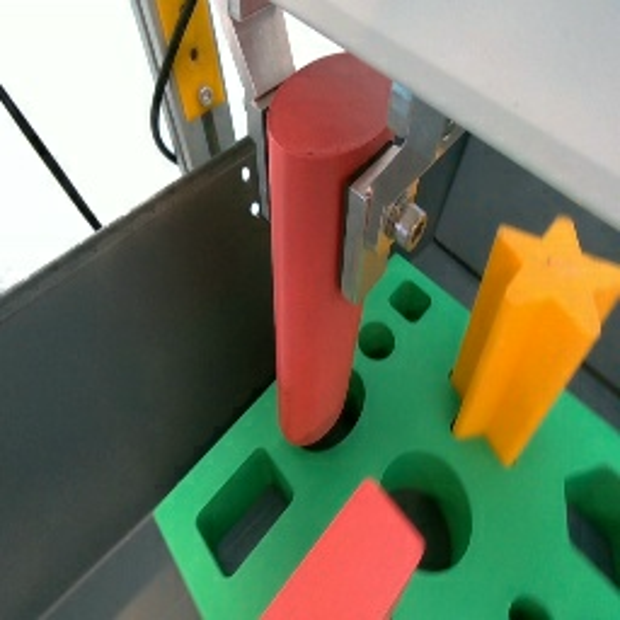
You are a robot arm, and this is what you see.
How far back from the point at 381,226 is the point at 119,262 along the optical axis? Round it. -> Around 4 inches deeper.
What's the z-distance of the point at 168,408 from the camera? Round it. -> The point at 168,408 sits about 10 inches away.
Would you say the point at 405,550 sits under 6.8 inches away from the camera? Reply YES or NO. -> YES.
I need to know: is the point at 434,592 nearer the camera than the point at 49,555 is? Reply YES or NO. -> YES.
Estimate the real-world distance between the point at 49,555 and the point at 405,550. Round it. -> Looks like 9 inches.
